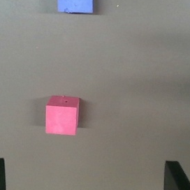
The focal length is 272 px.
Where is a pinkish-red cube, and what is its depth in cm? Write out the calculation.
Position in the image: (62, 117)
Edge pixels: (60, 134), (63, 96)
Span in pixels = √((63 - 60)² + (134 - 96)²) = 38 px
Real span ≈ 7.8 cm
Distance from the camera = focal length · real span / span in pixels = 272 · 7.8 / 38 = 55.8 cm
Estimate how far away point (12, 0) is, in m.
0.533
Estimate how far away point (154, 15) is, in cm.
54.1
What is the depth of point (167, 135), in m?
0.602
